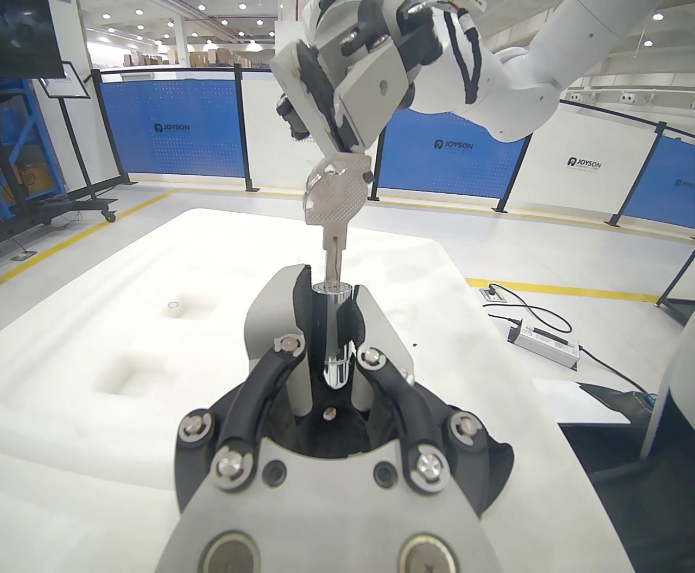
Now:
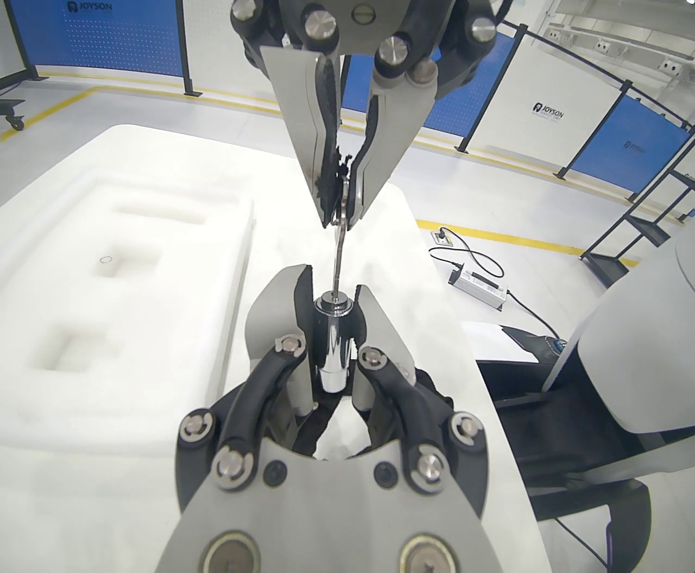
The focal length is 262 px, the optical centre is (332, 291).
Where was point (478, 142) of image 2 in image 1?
[516, 201]
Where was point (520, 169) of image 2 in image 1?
[567, 221]
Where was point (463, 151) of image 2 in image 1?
[502, 211]
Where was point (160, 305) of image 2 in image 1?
[214, 342]
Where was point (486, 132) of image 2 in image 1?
[523, 190]
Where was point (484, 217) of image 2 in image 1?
[536, 271]
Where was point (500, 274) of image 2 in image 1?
[568, 329]
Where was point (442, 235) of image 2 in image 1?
[492, 292]
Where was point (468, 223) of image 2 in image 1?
[520, 278]
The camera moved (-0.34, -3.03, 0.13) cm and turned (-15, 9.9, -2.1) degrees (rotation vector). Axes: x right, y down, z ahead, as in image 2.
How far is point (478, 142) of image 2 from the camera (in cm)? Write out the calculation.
In image 1: (516, 201)
Lens distortion: too large to triangulate
Estimated depth ≈ 287.5 cm
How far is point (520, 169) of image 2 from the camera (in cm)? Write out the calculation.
In image 1: (567, 221)
Lens distortion: too large to triangulate
Estimated depth ≈ 292.3 cm
